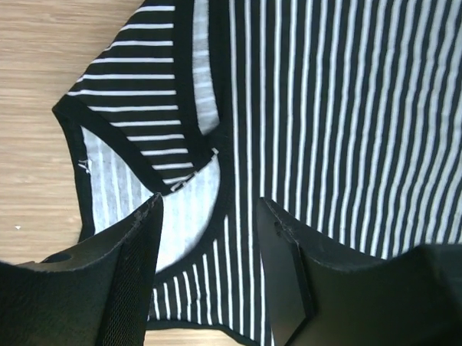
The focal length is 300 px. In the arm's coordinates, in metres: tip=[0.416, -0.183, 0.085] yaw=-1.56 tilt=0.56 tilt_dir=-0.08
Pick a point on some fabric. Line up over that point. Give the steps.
Fabric: pixel (329, 118)
Going straight down, the gripper lands at: (208, 166)
Error right in the picture ~ 0.086 m
Error up in the picture ~ 0.029 m
Picture right, in the arm's axes = (cos(yaw), sin(yaw)) = (cos(-1.56), sin(-1.56)) = (0.011, -1.000)
Picture up, in the arm's axes = (-sin(yaw), cos(yaw)) = (1.000, 0.011)
Move = error right * picture right + error up * picture up = 0.086 * (0.011, -1.000) + 0.029 * (1.000, 0.011) = (0.030, -0.086) m
Goal = tip + move = (0.416, -0.183) + (0.030, -0.086) = (0.446, -0.269) m
Length of the move = sqrt(0.030**2 + (-0.086)**2) = 0.091 m
Already lined up (within 0.02 m)? 0.091 >= 0.02, so no
